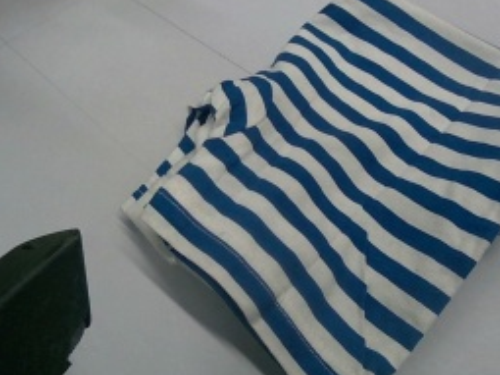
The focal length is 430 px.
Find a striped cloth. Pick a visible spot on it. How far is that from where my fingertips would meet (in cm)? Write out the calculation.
Where the fingertips would meet: pixel (289, 242), depth ≈ 11.2 cm
Striped cloth: pixel (336, 193), depth ≈ 20.4 cm
Ahead = object depth − fingertip depth = 20.4 − 11.2 = 9.2 cm
Right of the fingertips ≈ 2.9 cm
Down from the fingertips ≈ -1.8 cm
Straight-line distance = √(ahead² + right² + down²) = √(9.2² + 2.9² + (-1.8)²) = 9.8 cm
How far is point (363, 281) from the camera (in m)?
0.185
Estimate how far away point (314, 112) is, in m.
0.227
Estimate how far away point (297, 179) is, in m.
0.197
